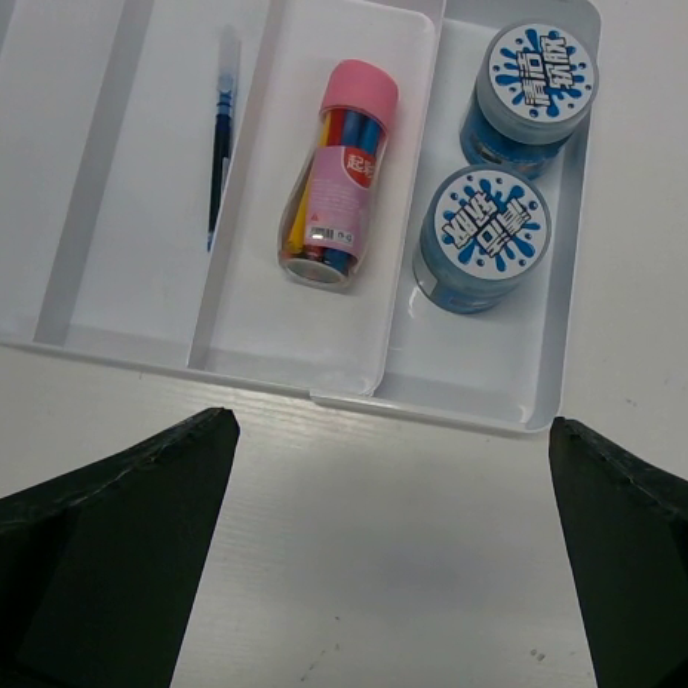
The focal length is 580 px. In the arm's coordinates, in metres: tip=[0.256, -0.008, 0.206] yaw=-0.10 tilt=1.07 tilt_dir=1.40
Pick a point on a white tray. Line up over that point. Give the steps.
White tray: pixel (77, 103)
Going straight down, the gripper lands at: (360, 450)
Error right in the picture ≈ -0.174 m
Error up in the picture ≈ 0.206 m
Picture right, in the arm's axes = (cos(yaw), sin(yaw)) = (cos(-0.10), sin(-0.10)) = (0.995, -0.100)
Picture up, in the arm's axes = (-sin(yaw), cos(yaw)) = (0.100, 0.995)
Move = error right · picture right + error up · picture up = -0.174 · (0.995, -0.100) + 0.206 · (0.100, 0.995) = (-0.153, 0.222) m
Target = tip + move = (0.256, -0.008) + (-0.153, 0.222) = (0.103, 0.214) m
Length of the move = √((-0.153)² + 0.222²) = 0.270 m
Lined up to begin with (within 0.02 m)? 0.270 ≥ 0.02, so no
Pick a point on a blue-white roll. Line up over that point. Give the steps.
Blue-white roll: pixel (487, 229)
Going straight down, the gripper lands at: (360, 450)
Error right in the picture ≈ 0.058 m
Error up in the picture ≈ 0.108 m
Picture right, in the arm's axes = (cos(yaw), sin(yaw)) = (cos(-0.10), sin(-0.10)) = (0.995, -0.100)
Picture up, in the arm's axes = (-sin(yaw), cos(yaw)) = (0.100, 0.995)
Move = error right · picture right + error up · picture up = 0.058 · (0.995, -0.100) + 0.108 · (0.100, 0.995) = (0.069, 0.102) m
Target = tip + move = (0.256, -0.008) + (0.069, 0.102) = (0.325, 0.094) m
Length of the move = √(0.069² + 0.102²) = 0.123 m
Lined up to begin with (within 0.02 m)? 0.123 ≥ 0.02, so no
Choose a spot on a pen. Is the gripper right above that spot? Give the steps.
Pen: pixel (229, 55)
Going straight down, the gripper lands at: (360, 450)
Error right in the picture ≈ -0.088 m
Error up in the picture ≈ 0.243 m
Picture right, in the arm's axes = (cos(yaw), sin(yaw)) = (cos(-0.10), sin(-0.10)) = (0.995, -0.100)
Picture up, in the arm's axes = (-sin(yaw), cos(yaw)) = (0.100, 0.995)
Move = error right · picture right + error up · picture up = -0.088 · (0.995, -0.100) + 0.243 · (0.100, 0.995) = (-0.063, 0.251) m
Target = tip + move = (0.256, -0.008) + (-0.063, 0.251) = (0.193, 0.243) m
Length of the move = √((-0.063)² + 0.251²) = 0.259 m
Lined up (within 0.02 m)? 0.259 ≥ 0.02, so no
